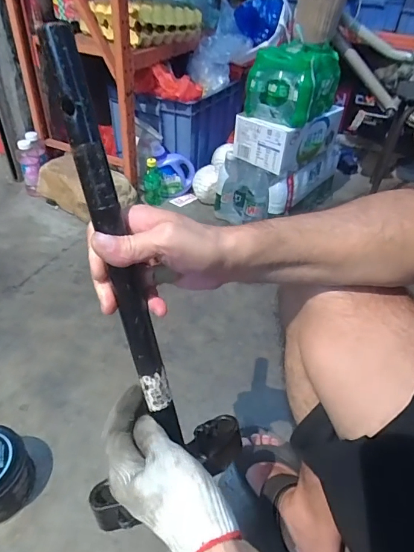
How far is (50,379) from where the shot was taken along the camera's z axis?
839mm

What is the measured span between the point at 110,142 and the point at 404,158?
1439mm

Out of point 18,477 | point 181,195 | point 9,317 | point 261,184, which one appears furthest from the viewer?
point 181,195

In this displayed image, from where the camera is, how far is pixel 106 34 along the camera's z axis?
134.5 centimetres

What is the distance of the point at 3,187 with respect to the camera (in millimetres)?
1553

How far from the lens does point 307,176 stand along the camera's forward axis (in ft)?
4.304

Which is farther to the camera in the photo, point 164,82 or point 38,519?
point 164,82

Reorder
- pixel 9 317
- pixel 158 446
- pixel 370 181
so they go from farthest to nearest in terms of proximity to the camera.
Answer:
pixel 370 181, pixel 9 317, pixel 158 446

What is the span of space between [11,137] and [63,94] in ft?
4.649

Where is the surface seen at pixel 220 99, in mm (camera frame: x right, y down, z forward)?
(54, -715, 1588)

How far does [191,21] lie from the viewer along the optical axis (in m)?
1.366

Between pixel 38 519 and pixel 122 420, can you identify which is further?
pixel 38 519

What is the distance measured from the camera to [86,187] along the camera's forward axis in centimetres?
28.5

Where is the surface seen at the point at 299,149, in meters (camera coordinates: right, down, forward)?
(0.278, -0.380, 1.183)

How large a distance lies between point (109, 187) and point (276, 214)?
1007mm

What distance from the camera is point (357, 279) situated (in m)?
0.358

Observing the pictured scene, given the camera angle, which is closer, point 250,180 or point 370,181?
point 250,180

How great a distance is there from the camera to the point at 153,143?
4.701 ft

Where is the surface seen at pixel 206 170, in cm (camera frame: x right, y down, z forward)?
(-0.2, -38.6, 143.8)

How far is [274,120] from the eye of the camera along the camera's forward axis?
3.603 ft

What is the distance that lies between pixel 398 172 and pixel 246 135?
1001 millimetres

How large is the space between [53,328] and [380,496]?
790mm

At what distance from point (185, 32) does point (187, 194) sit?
0.569 meters
